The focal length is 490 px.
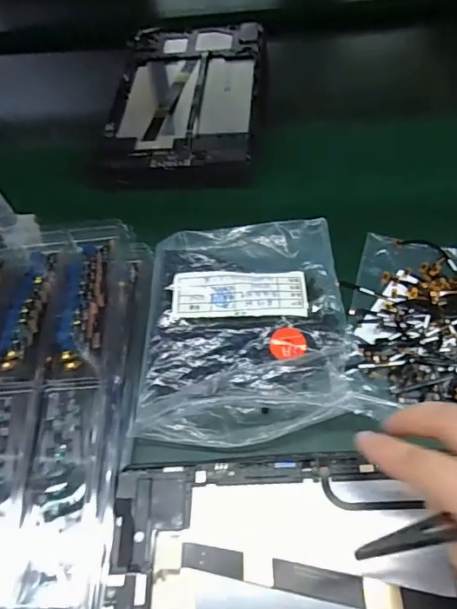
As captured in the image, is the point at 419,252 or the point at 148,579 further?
the point at 419,252

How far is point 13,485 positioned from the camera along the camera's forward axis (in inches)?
11.23

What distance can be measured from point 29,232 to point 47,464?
0.704 ft

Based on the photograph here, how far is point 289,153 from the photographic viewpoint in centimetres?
45.3

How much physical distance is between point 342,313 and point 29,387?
221mm

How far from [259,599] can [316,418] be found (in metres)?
0.100

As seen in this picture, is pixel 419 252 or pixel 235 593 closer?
pixel 235 593

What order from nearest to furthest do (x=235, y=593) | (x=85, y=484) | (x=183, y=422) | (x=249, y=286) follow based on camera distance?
(x=235, y=593), (x=85, y=484), (x=183, y=422), (x=249, y=286)

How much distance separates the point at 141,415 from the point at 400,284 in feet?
0.695

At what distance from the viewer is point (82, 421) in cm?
30.2

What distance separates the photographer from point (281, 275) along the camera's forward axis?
36.6 centimetres

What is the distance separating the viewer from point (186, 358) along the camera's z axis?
0.341 metres

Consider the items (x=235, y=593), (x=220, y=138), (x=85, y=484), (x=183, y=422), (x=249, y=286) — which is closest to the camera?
(x=235, y=593)

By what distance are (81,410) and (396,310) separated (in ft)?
0.746

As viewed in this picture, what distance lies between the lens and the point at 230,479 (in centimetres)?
28.0

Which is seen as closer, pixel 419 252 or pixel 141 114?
pixel 419 252

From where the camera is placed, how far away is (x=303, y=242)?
0.391m

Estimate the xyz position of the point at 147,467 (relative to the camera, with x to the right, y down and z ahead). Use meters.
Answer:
(-0.048, 0.097, 0.288)

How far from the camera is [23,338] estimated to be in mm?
343

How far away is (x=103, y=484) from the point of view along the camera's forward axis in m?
0.279

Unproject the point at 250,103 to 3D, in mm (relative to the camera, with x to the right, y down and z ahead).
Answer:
(22, -198, 478)

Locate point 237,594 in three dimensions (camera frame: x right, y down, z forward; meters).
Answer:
(0.005, 0.148, 0.247)

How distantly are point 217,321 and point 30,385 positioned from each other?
13.3cm
